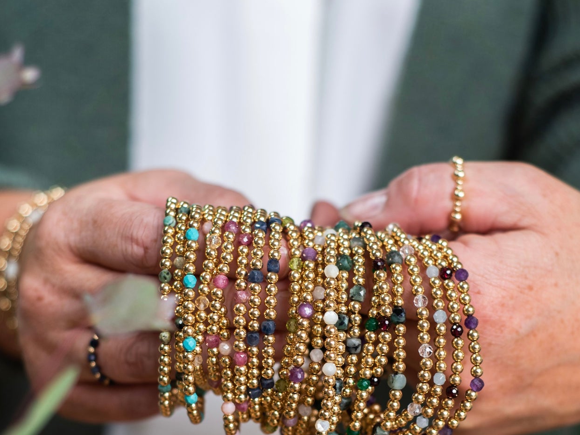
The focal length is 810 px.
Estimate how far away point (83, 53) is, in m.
0.36
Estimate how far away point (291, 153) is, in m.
0.38
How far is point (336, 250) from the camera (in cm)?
25.6
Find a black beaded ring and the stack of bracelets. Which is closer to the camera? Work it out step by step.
Black beaded ring: pixel (95, 361), depth ≈ 28.2 cm
Stack of bracelets: pixel (314, 330), depth ≈ 25.5 cm
Compare the depths: 25.5 < 28.2
Closer: stack of bracelets
